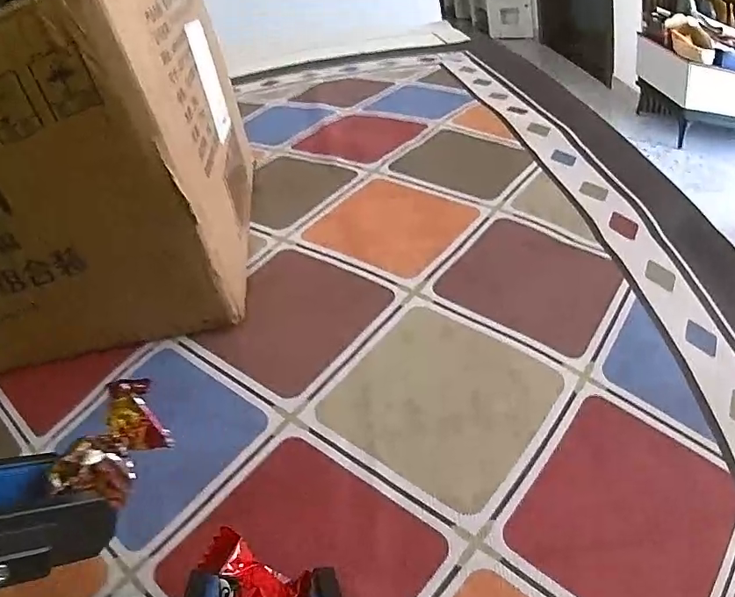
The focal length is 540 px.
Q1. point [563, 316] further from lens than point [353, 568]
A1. Yes

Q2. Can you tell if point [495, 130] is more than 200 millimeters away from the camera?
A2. Yes

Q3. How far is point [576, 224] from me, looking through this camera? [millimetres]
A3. 252 millimeters from the camera.

